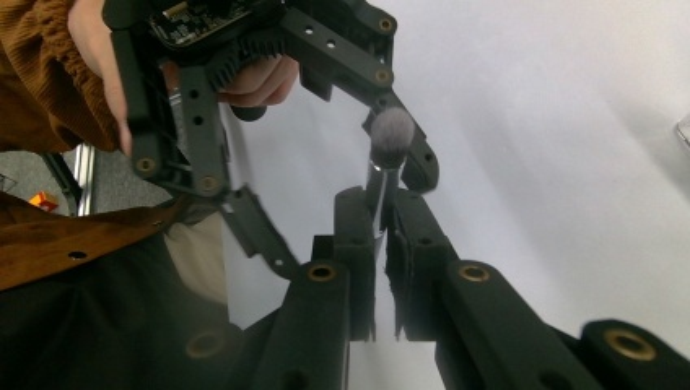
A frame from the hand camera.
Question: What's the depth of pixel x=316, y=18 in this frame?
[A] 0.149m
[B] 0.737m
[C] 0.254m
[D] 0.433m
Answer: A

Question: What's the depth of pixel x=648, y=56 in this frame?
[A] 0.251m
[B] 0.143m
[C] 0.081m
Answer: A

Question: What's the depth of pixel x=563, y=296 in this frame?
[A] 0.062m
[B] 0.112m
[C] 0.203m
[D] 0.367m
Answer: C

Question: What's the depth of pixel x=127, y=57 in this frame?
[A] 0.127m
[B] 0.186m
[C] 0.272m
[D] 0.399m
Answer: A

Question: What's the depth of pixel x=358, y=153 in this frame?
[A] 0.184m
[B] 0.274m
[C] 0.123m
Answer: B

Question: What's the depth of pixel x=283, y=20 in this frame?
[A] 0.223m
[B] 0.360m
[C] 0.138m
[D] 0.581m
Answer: C

